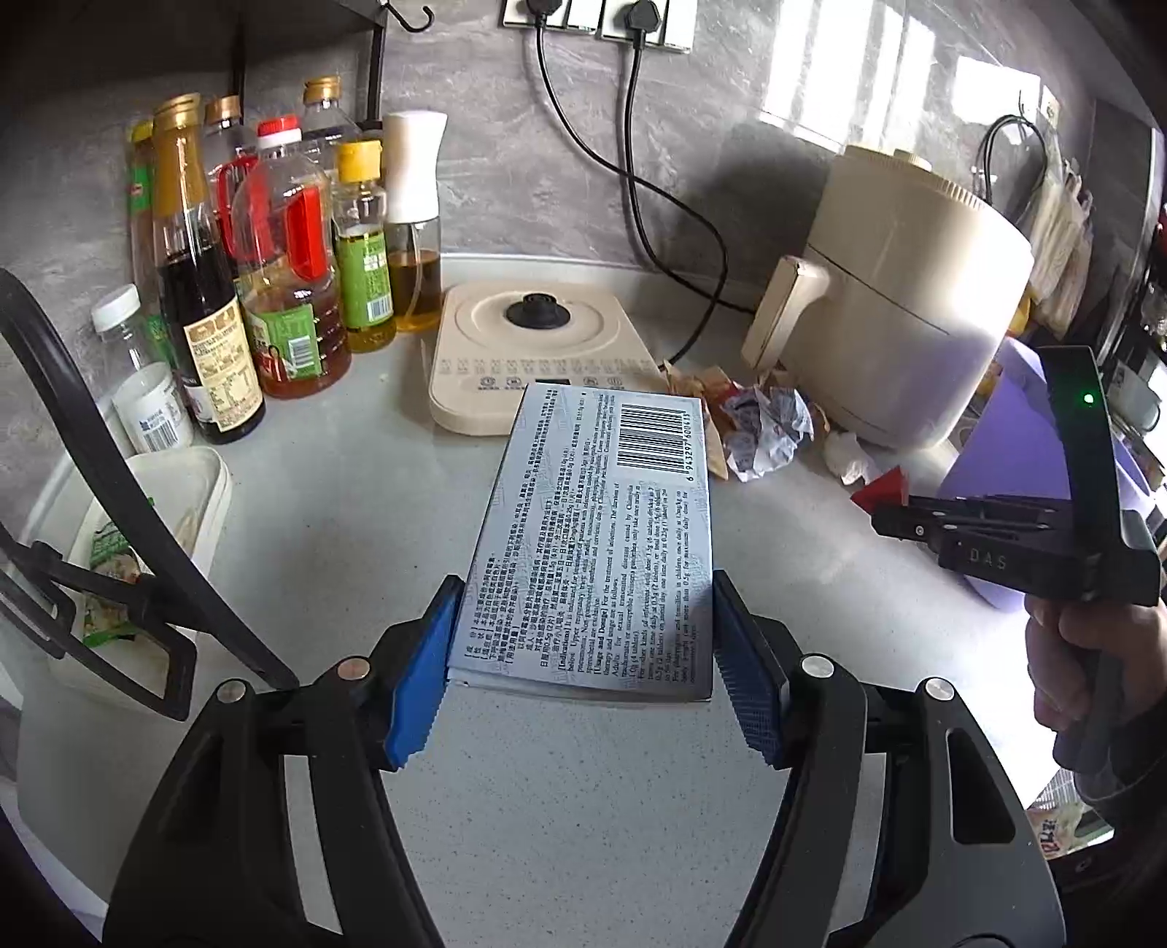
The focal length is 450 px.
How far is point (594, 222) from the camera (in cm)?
41.2
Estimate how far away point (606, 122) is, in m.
0.336
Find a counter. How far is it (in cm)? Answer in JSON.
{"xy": [349, 526], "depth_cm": 22.9}
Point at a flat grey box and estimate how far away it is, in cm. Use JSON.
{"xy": [594, 540], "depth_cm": 11.6}
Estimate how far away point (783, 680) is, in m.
0.071
